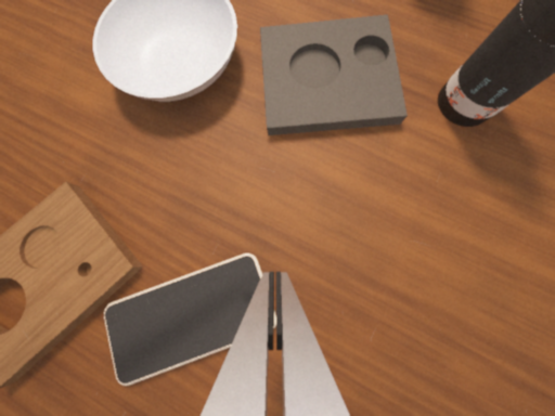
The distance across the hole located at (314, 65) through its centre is 5.3 centimetres.
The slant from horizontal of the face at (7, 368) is 0°.
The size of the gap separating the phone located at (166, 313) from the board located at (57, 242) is 0.7 centimetres.
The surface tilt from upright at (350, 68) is 90°.
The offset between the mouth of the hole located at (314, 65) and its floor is 0.8 centimetres.
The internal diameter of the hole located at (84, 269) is 1.3 centimetres.
